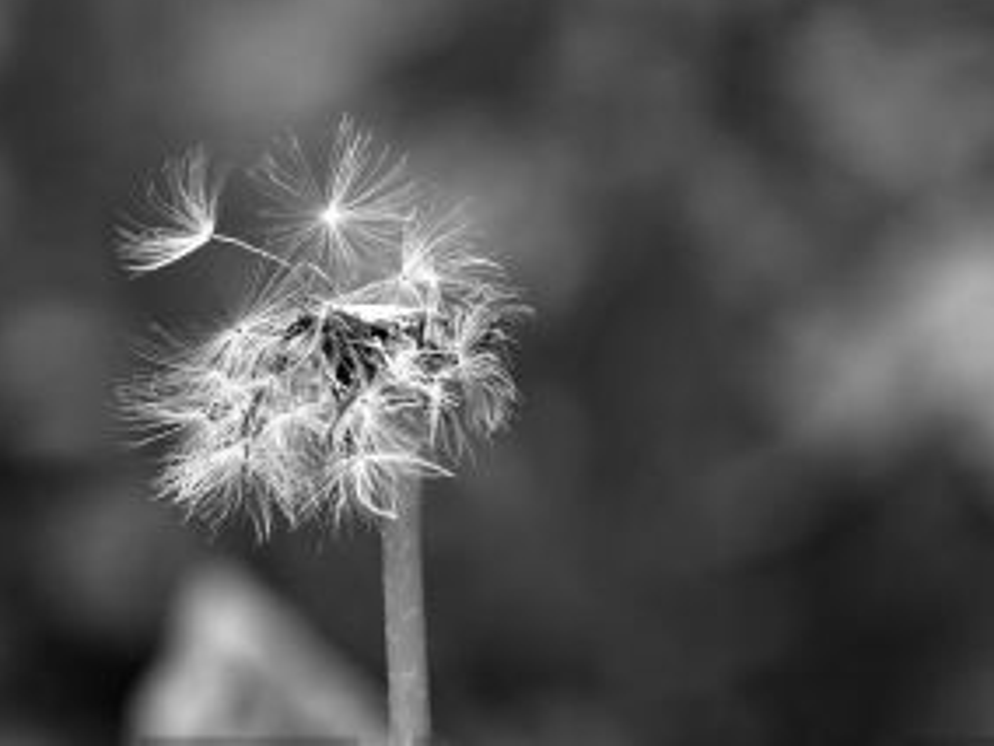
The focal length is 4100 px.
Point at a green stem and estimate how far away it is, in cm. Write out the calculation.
Location: (407, 621)
Edges: (407, 478), (411, 744)
Span in the image = sqrt((411 - 407)^2 + (744 - 478)^2) = 266 px
Actual span ≈ 2.3 cm
Distance from the camera = focal length * actual span / span in the image = 4100 * 2.3 / 266 = 35.5 cm
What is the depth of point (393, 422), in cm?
37.5
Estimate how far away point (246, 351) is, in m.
0.385
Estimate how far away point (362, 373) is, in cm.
37.1
